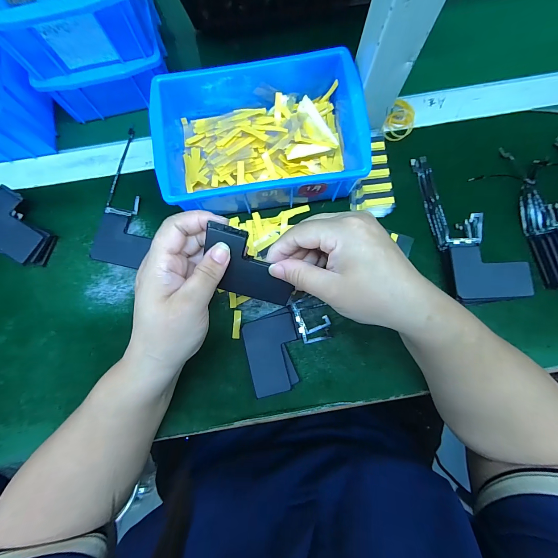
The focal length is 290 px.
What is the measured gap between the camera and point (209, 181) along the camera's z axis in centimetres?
30.9

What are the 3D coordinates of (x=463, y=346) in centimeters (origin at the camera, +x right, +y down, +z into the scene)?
(12.4, 4.6, 19.0)

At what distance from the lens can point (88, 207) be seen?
1.091 feet

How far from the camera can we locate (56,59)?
0.281 m

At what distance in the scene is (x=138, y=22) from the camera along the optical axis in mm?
270

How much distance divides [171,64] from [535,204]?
53.8 centimetres

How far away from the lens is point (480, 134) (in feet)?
1.148

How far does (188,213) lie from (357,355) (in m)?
0.215

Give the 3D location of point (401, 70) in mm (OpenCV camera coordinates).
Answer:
(111, -187, 266)

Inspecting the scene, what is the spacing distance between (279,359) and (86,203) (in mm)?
283

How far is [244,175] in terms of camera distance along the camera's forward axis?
310mm

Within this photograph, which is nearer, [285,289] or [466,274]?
[285,289]

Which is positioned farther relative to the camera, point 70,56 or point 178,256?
point 70,56

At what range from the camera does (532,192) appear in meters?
0.311

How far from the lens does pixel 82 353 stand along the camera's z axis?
0.994 ft

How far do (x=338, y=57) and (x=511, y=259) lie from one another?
0.908ft

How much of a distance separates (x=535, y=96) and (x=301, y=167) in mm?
310

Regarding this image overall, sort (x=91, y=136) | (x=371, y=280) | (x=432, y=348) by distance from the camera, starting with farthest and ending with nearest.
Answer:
1. (x=91, y=136)
2. (x=432, y=348)
3. (x=371, y=280)

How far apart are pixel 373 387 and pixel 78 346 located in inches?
12.42

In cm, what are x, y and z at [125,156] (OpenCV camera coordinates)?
(-18.2, -14.4, 34.5)

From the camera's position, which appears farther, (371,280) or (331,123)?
(331,123)

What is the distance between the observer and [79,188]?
0.331 metres

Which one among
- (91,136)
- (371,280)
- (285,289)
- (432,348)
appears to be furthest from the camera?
(91,136)
